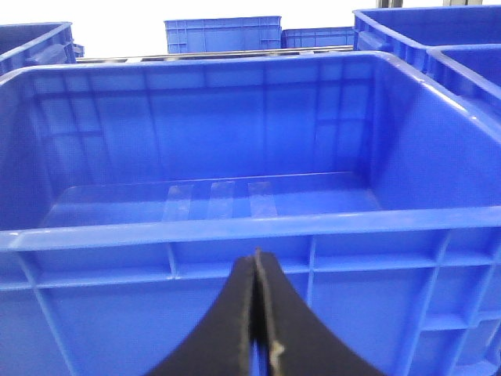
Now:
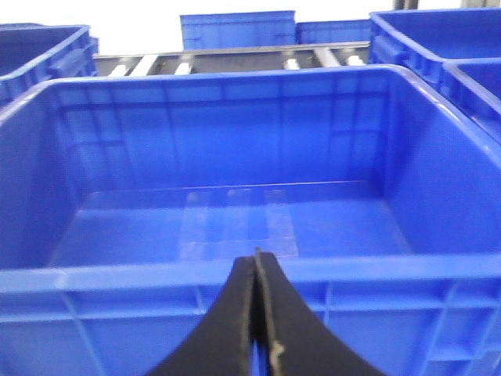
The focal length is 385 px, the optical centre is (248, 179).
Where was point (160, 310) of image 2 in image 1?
[129, 276]
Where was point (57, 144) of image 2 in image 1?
[31, 133]
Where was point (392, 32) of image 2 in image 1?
[376, 25]
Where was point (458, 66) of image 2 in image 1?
[442, 52]
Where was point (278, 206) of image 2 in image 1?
[263, 197]
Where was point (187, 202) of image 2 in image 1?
[169, 195]
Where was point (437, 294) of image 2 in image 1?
[428, 253]
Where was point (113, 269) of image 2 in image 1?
[76, 229]
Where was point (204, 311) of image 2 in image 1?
[178, 277]
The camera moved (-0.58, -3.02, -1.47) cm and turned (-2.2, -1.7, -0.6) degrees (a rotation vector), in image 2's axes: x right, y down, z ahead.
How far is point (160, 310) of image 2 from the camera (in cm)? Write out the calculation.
In image 1: (129, 276)
Lens distortion: small
With the camera's turn undone = (129, 276) rotated by (2.2, 1.7, 0.6) degrees = (141, 258)
Parallax in y = 258 - 310 = -52 px
Pixels from centre = 258 - 179 = 79 px
Depth = (focal length · move down - pixels from centre · move ahead) / parallax = (385 · (-3.02) - 79 · (-1.47)) / (-52) = (-1162.7 - (-116.13)) / (-52) = -1046.57 / (-52) = 20.1 cm
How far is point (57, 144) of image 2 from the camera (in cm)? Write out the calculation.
In image 1: (31, 133)
Lens distortion: small
With the camera's turn undone = (31, 133) rotated by (2.2, 1.7, 0.6) degrees = (45, 117)
Parallax in y = 117 - 144 = -27 px
Pixels from centre = 117 - 179 = -62 px
Depth = (focal length · move down - pixels from centre · move ahead) / parallax = (385 · (-3.02) - (-62) · (-1.47)) / (-27) = (-1162.7 - 91.14) / (-27) = -1253.84 / (-27) = 46.4 cm
